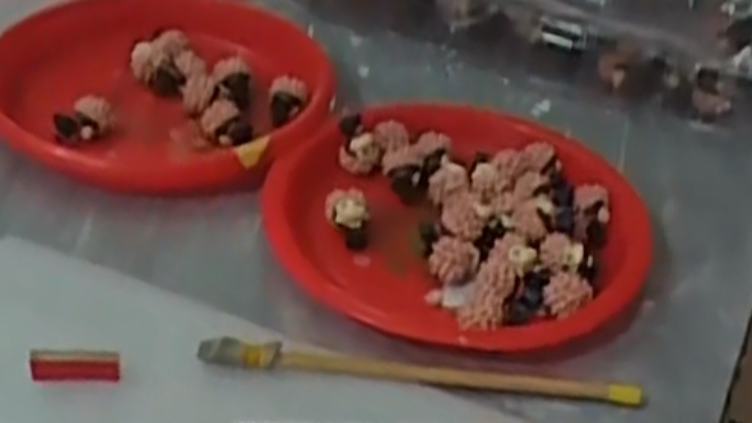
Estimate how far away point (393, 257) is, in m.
0.50
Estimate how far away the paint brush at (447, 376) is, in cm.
43.8
